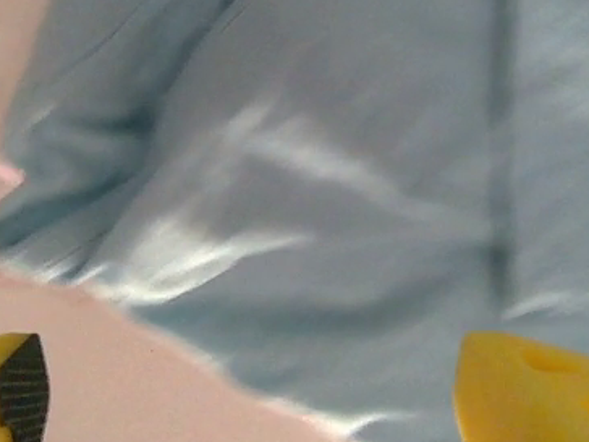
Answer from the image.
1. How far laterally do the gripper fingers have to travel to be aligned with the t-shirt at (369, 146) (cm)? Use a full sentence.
The side-to-side move that centers the gripper on the t-shirt at (369, 146) is 3.5 cm to the right.
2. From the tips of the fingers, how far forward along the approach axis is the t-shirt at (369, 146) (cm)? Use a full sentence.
Depth-wise, along the approach, the t-shirt at (369, 146) lies in front of the fingers by 9.1 cm.
